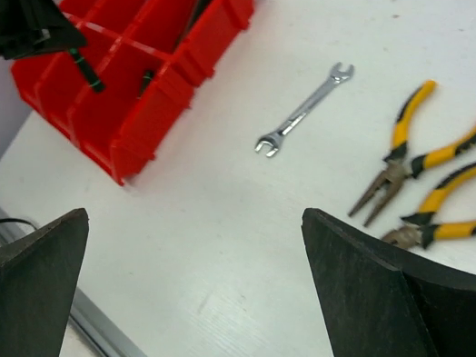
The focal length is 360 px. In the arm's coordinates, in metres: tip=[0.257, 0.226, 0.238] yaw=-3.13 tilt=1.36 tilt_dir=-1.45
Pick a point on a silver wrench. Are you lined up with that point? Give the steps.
Silver wrench: at (302, 110)
Going straight down, the gripper lands at: (315, 295)
Error right in the picture ≈ 0.021 m (measured in the arm's xy plane; from this camera angle, the point appears left of the landing spot)
Error up in the picture ≈ 0.209 m
Picture right, in the arm's axes = (cos(yaw), sin(yaw)) = (cos(-3.13), sin(-3.13)) = (-1.000, -0.012)
Picture up, in the arm's axes = (-sin(yaw), cos(yaw)) = (0.012, -1.000)
Move = error right × picture right + error up × picture up = 0.021 × (-1.000, -0.012) + 0.209 × (0.012, -1.000) = (-0.018, -0.209) m
Goal = tip + move = (0.257, 0.226) + (-0.018, -0.209) = (0.239, 0.017) m
Length of the move = √((-0.018)² + (-0.209)²) = 0.210 m
Lined up (within 0.02 m)? 0.210 ≥ 0.02, so no
